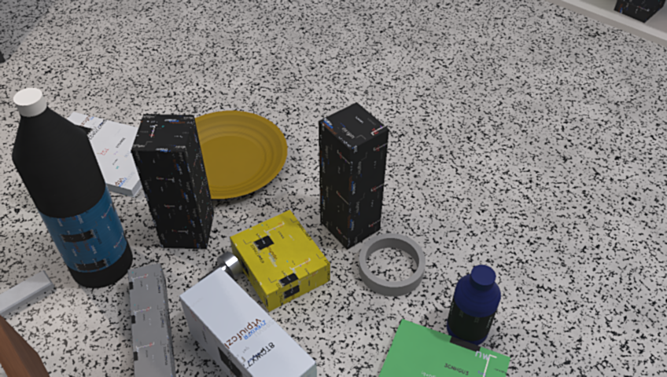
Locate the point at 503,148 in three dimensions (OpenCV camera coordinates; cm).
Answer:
(28.8, -6.9, 110.3)

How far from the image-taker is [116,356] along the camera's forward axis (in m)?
0.841

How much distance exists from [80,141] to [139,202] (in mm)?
270

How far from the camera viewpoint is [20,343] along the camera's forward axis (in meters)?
0.715

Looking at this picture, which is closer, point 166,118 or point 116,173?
point 166,118

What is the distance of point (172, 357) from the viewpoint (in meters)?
0.822

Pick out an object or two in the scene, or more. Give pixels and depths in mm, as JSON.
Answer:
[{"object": "bottle", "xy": [473, 305], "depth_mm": 787}]

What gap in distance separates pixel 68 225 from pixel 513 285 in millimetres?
600

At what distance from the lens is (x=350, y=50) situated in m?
1.287

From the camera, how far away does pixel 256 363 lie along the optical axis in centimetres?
73.4

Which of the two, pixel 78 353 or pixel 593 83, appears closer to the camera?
pixel 78 353

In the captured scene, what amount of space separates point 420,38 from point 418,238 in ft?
1.691

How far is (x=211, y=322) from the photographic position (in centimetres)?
77.0

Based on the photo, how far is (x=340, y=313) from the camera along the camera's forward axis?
88.5 centimetres

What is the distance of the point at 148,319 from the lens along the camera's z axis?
83.2cm

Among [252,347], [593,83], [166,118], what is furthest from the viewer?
[593,83]

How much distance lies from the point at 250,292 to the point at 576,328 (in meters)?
0.445

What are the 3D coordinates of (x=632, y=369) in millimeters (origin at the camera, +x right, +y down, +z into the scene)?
(383, 232, 831)
